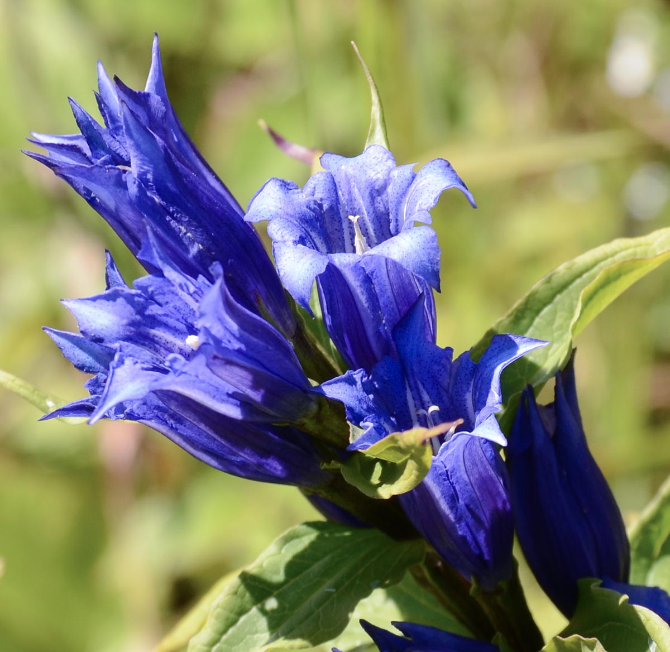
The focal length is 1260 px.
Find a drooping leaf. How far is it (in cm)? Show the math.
Location: (392, 463)
Edge pixels: (349, 483), (451, 424)
Apparent span = √((451 − 349)² + (483 − 424)²) = 118 px
Actual span ≈ 1.6 cm
Depth = focal length × actual span ÷ apparent span = 1260 × 1.6 ÷ 118 = 17.1 cm
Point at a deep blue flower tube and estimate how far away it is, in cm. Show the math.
Location: (562, 498)
Edge pixels: (530, 388), (572, 611)
Apparent span = √((572 − 530)² + (611 − 388)²) = 227 px
Actual span ≈ 3.7 cm
Depth = focal length × actual span ÷ apparent span = 1260 × 3.7 ÷ 227 = 20.5 cm
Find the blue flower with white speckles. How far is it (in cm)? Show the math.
Location: (358, 245)
Edge pixels: (352, 159), (368, 370)
Apparent span = √((368 − 352)² + (370 − 159)²) = 212 px
Actual span ≈ 3.2 cm
Depth = focal length × actual span ÷ apparent span = 1260 × 3.2 ÷ 212 = 19.0 cm
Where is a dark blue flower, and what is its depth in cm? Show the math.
Location: (163, 191)
Edge pixels: (72, 101), (293, 328)
Apparent span = √((293 − 72)² + (328 − 101)²) = 317 px
Actual span ≈ 4.7 cm
Depth = focal length × actual span ÷ apparent span = 1260 × 4.7 ÷ 317 = 18.7 cm
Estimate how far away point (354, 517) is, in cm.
20.2
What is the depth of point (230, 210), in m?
0.192
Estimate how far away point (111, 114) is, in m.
0.187
